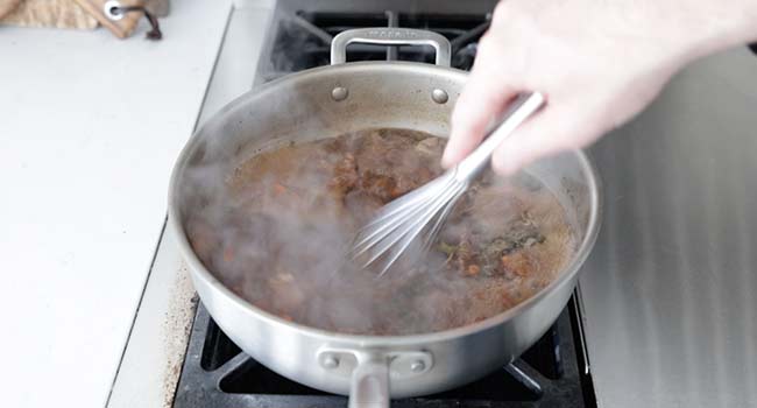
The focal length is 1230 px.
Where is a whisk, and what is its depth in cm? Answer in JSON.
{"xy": [431, 199], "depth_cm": 86.7}
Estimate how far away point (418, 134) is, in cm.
103.2
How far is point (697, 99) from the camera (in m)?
1.137
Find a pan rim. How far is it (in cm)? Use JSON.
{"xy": [349, 337], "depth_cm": 73.8}
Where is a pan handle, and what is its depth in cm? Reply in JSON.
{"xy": [390, 41], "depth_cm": 97.1}
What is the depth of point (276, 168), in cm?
99.2
